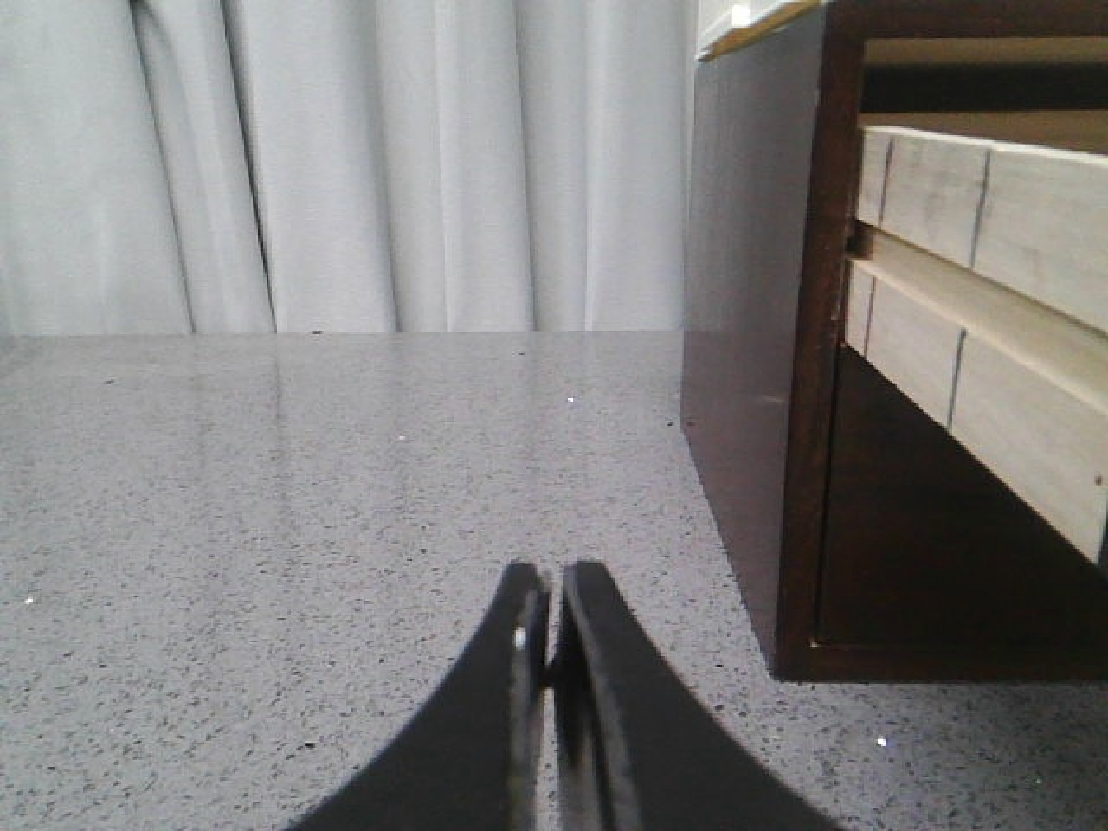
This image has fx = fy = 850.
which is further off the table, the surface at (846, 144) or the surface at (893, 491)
The surface at (846, 144).
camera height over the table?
~0.180 m.
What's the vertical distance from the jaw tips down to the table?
~0.114 m.
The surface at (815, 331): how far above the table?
~0.119 m.
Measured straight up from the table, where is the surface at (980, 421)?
~0.120 m.
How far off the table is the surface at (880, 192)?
~0.160 m.
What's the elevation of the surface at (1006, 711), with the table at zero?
~0.000 m.
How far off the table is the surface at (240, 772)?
~0.000 m.
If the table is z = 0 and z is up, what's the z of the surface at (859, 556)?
~0.048 m.
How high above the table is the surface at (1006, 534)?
~0.056 m.
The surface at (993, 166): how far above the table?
~0.169 m.
